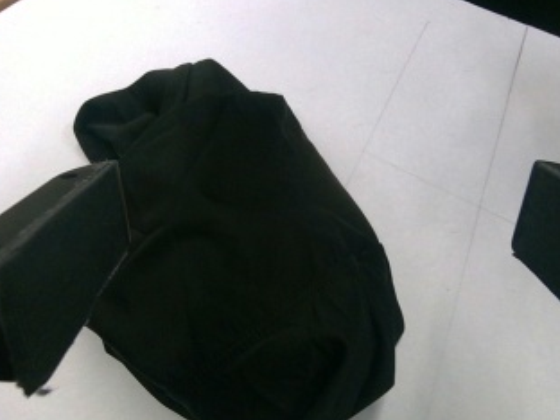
> Depth to the point at x=372, y=58, please. Answer in cm. No need to be exact. Tell me briefly.
Around 34 cm.
> Is the separation between the black garment at x=246, y=264 and the camera under 8.6 cm? Return a boolean.
False
> What distance separates the point at x=469, y=22 from the camera in cm? No need to be exact. Tell me briefly.
38 cm or so.
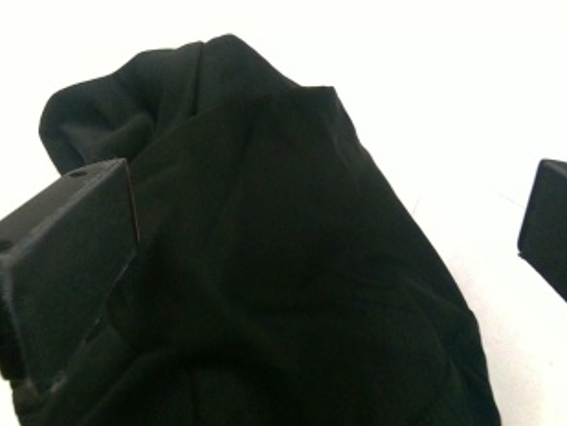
> Depth to the point at x=479, y=355, please. Answer in cm. No need to be exact. Tell me briefly.
Around 15 cm.
> Is the separation between the black cloth at x=281, y=274 and the camera under 20 cm? Return a boolean.
True
> What distance separates the point at x=415, y=406 from the camera in cm? No need to be exact. Tell me briefly.
11 cm or so.
